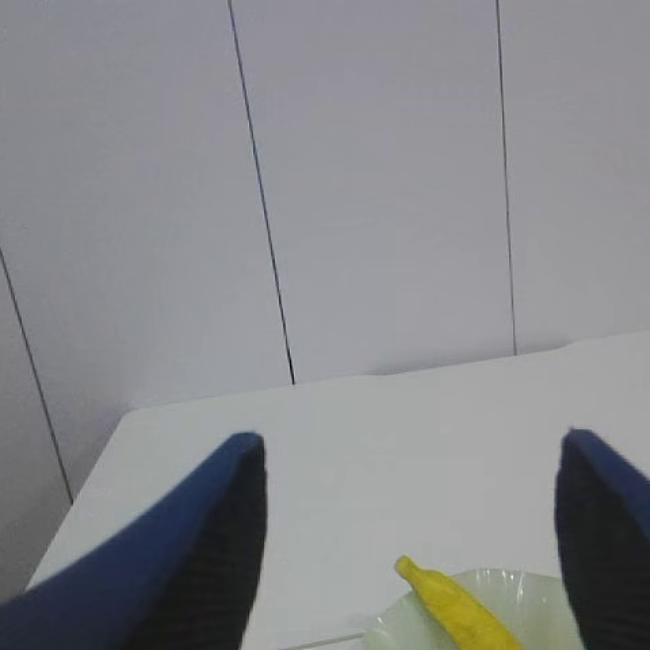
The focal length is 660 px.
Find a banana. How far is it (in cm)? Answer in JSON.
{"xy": [459, 603], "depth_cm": 53.8}
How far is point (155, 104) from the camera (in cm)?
97.8
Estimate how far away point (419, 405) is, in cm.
101.0
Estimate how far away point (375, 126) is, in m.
1.028
